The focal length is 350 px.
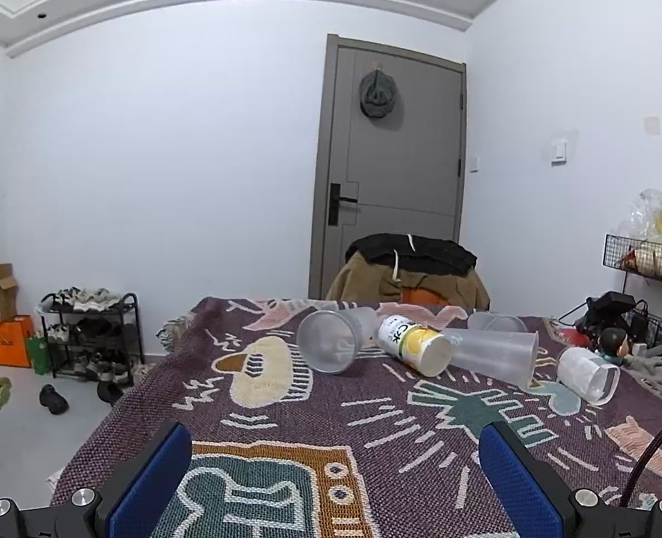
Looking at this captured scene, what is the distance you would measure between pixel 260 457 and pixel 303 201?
1729mm

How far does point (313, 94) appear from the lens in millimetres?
1810

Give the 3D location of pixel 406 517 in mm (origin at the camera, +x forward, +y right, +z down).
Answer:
(206, 58, 185)

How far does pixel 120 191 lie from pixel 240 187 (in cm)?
73.5

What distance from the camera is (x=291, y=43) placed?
68.31 inches

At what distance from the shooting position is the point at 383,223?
6.537ft

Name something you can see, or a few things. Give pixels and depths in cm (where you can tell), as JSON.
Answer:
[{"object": "tall clear cup", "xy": [496, 352]}, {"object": "yellow cup", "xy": [414, 345], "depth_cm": 46.7}, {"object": "shoe rack", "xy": [90, 337], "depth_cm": 161.5}, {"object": "short cup", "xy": [588, 374], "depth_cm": 37.9}, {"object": "grey cup", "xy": [333, 340], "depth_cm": 45.9}]

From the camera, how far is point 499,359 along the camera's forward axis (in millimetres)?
439

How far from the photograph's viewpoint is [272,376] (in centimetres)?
43.6

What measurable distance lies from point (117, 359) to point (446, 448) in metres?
1.977

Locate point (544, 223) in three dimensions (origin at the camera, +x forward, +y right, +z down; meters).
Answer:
(1.277, 0.910, -0.230)

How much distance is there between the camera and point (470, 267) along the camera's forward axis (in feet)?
4.172

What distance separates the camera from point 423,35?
1.823 m

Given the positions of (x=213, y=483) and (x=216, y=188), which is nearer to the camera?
(x=213, y=483)

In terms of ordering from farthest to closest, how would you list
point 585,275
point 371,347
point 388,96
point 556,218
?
point 388,96, point 556,218, point 585,275, point 371,347

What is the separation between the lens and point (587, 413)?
0.346m

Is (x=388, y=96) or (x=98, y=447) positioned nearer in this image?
(x=98, y=447)

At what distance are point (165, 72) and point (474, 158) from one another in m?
1.895
